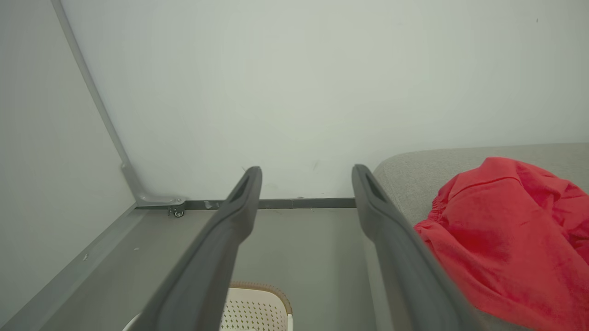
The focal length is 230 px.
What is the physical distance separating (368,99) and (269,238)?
57.7 cm

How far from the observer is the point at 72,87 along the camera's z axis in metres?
0.73

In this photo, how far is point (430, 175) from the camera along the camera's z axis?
40.8 centimetres

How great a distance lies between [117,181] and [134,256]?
1.000 feet

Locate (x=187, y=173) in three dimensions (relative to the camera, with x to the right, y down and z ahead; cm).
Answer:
(-44.7, -4.4, 93.5)

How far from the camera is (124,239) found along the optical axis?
2.934 feet

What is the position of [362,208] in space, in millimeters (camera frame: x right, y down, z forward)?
(28, 10, 94)

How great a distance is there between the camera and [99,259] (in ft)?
2.61

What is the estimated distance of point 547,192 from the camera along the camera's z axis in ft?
0.71

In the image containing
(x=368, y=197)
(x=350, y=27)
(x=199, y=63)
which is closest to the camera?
(x=368, y=197)

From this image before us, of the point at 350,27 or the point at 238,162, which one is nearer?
the point at 350,27

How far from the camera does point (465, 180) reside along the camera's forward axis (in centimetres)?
25.8

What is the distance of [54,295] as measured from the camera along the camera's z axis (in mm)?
644

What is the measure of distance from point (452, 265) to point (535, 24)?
27.99 inches

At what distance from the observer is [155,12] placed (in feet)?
2.11

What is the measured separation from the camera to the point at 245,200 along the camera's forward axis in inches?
3.59

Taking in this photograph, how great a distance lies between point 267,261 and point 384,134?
0.56 meters

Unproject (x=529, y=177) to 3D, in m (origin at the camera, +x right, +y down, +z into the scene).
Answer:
(0.236, -0.006, 0.221)

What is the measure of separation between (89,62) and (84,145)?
28.8 cm

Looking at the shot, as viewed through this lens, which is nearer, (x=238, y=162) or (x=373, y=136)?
(x=373, y=136)

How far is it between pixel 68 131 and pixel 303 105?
770 millimetres

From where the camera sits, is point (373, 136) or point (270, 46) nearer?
point (270, 46)

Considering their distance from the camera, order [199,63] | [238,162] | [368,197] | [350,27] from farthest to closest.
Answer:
[238,162]
[199,63]
[350,27]
[368,197]
